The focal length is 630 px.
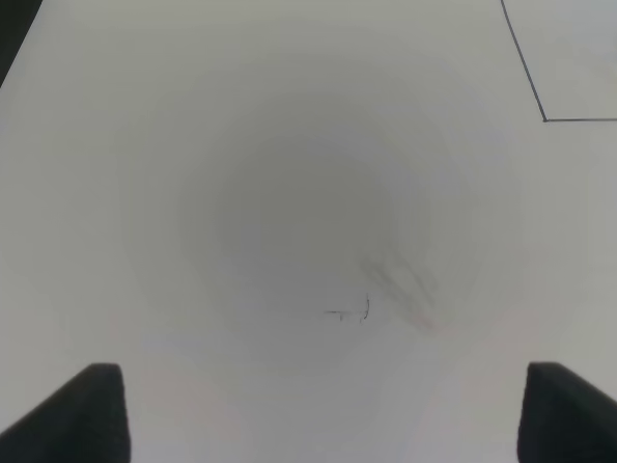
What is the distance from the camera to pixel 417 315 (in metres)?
0.41

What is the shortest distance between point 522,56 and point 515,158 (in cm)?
12.8

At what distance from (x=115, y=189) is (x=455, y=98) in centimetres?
28.4

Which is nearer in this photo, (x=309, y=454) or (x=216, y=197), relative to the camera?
(x=309, y=454)

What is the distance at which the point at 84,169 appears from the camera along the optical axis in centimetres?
48.4

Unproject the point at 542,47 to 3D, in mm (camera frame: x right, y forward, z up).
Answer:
(210, 568, 165)

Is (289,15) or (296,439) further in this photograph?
(289,15)

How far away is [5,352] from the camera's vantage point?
392 millimetres

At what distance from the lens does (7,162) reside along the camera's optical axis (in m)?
0.49

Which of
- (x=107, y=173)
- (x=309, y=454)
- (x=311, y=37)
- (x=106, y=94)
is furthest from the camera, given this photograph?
(x=311, y=37)

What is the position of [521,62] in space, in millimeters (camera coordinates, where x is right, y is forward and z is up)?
(186, 554, 147)

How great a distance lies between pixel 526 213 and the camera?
0.45m

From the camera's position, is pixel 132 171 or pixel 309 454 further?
pixel 132 171

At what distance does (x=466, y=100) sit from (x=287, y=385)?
0.945ft

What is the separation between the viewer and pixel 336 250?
436 millimetres

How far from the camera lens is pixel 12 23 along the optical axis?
0.59m

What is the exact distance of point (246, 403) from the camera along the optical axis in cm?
37.1

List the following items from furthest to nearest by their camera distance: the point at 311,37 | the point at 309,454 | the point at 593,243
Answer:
the point at 311,37 → the point at 593,243 → the point at 309,454

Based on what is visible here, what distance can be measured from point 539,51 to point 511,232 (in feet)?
0.69

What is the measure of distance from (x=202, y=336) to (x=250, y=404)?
5.4 centimetres

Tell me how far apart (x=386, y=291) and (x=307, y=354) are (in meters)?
0.07

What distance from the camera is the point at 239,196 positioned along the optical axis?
467 mm

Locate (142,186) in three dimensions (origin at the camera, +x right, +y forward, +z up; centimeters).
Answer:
(-12.5, 47.4, 3.4)
